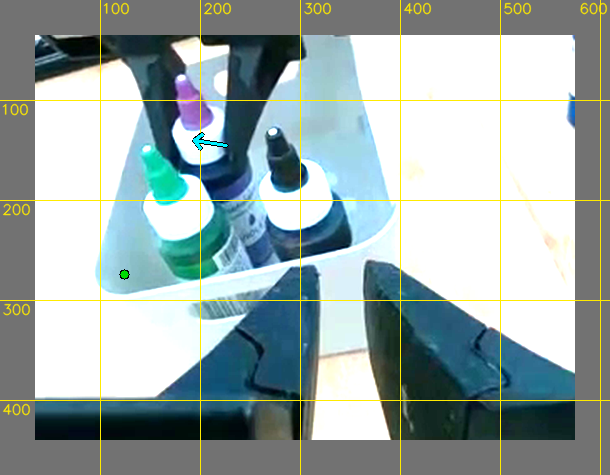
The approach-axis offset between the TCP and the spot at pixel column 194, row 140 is 141 mm.
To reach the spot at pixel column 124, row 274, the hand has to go left.
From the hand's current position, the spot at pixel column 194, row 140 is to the left.
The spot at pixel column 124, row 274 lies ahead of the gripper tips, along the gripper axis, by 127 mm.
